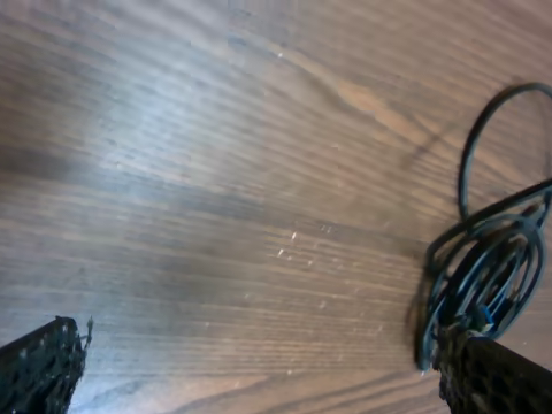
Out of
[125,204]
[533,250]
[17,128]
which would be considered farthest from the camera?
[533,250]

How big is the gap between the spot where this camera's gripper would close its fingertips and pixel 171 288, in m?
0.084

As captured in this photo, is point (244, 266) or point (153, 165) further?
point (244, 266)

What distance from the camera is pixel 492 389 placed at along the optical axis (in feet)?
0.252

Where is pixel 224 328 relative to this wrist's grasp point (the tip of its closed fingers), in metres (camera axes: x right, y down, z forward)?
(-0.022, 0.026, 0.090)

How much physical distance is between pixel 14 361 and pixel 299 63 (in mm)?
158

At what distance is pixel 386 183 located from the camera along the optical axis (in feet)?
0.723

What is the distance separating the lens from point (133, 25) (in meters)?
0.140

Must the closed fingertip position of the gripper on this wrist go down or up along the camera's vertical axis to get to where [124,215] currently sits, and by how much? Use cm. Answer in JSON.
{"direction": "up", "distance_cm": 3.0}

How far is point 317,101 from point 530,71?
18.6 centimetres

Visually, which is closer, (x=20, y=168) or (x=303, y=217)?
(x=20, y=168)

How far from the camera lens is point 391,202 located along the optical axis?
0.225 metres

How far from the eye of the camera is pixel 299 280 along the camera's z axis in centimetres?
20.2

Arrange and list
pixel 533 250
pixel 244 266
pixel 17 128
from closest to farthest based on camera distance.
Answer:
pixel 17 128 → pixel 244 266 → pixel 533 250

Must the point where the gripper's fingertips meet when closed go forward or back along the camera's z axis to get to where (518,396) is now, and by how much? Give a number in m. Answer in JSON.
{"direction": "back", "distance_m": 0.025}

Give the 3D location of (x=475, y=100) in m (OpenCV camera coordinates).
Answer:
(0.130, -0.069, 0.245)

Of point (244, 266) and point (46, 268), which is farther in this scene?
point (244, 266)

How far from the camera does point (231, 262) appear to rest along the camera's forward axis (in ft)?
0.589

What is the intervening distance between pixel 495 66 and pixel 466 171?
0.072 m

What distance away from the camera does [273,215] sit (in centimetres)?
18.6

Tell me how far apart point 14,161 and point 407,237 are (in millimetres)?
210

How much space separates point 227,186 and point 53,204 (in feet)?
0.231

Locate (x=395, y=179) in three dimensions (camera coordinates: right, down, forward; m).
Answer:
(0.070, -0.016, 0.223)

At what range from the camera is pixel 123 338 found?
161 millimetres

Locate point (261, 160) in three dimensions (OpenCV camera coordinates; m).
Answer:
(-0.007, -0.022, 0.177)

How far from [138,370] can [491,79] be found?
271 mm

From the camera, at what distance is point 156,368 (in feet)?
0.561
